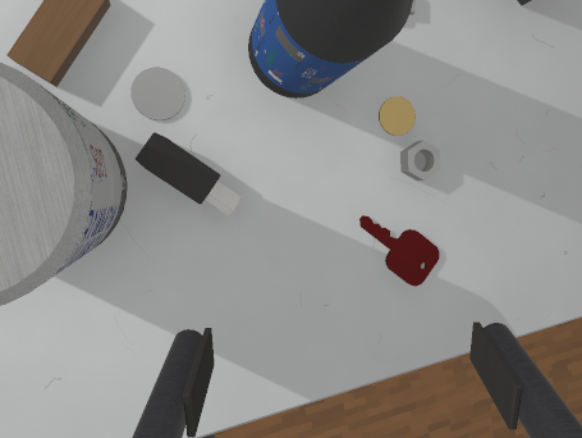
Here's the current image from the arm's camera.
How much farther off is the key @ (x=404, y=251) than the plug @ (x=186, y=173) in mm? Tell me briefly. 38 mm farther.
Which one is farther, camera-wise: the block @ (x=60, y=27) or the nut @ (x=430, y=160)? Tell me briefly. Looks like the nut.
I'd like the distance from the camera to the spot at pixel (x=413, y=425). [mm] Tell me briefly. 1096 mm, roughly.
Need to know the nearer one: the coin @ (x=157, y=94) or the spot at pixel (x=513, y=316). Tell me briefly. The coin @ (x=157, y=94) is nearer the lens.
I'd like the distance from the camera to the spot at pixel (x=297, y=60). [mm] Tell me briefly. Depth: 207 mm.
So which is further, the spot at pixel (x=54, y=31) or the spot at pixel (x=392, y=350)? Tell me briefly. The spot at pixel (x=392, y=350) is deeper.
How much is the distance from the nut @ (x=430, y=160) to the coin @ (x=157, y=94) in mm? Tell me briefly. Around 150 mm.
